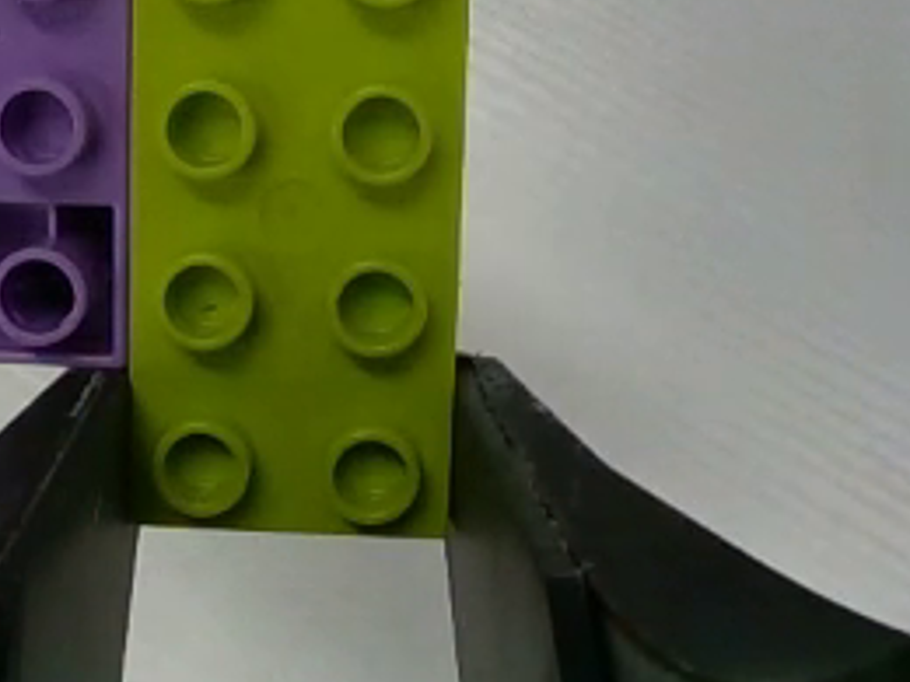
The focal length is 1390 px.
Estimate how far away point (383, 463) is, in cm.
13.0
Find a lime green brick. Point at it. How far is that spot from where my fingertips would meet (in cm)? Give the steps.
Where the fingertips would meet: at (289, 383), depth: about 14.9 cm
Lime green brick: at (295, 36), depth: about 12.6 cm
Ahead = object depth - fingertip depth = 12.6 - 14.9 = -2.3 cm
Right of the fingertips: about 0.1 cm
Down from the fingertips: about -3.5 cm
Straight-line distance = sqrt(ahead^2 + right^2 + down^2) = sqrt((-2.3)^2 + 0.1^2 + (-3.5)^2) = 4.2 cm
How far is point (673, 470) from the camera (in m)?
0.26
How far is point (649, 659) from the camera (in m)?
0.07
